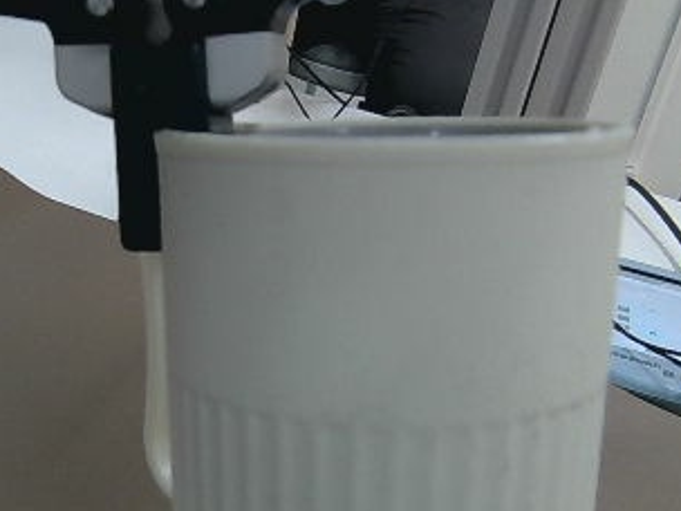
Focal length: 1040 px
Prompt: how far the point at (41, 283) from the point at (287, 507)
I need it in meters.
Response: 0.476 m

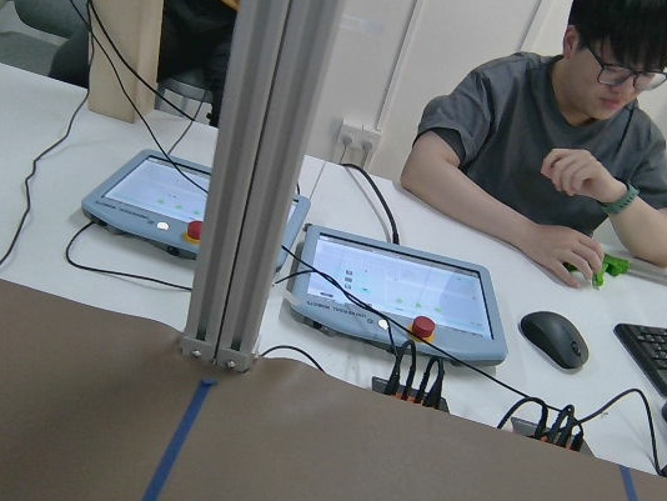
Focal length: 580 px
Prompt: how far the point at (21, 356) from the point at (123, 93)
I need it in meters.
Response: 0.725 m

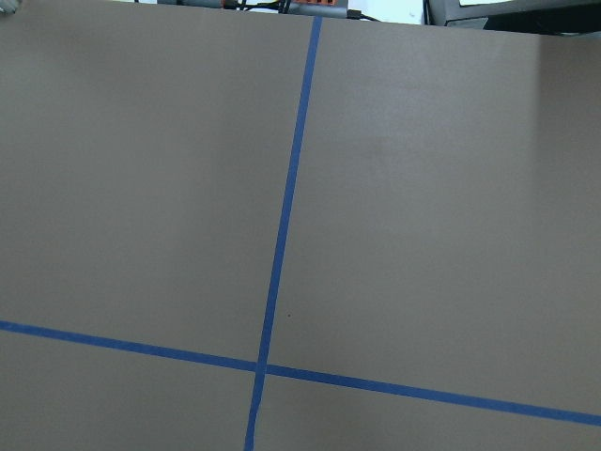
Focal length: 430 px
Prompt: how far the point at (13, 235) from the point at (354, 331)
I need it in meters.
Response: 0.398 m

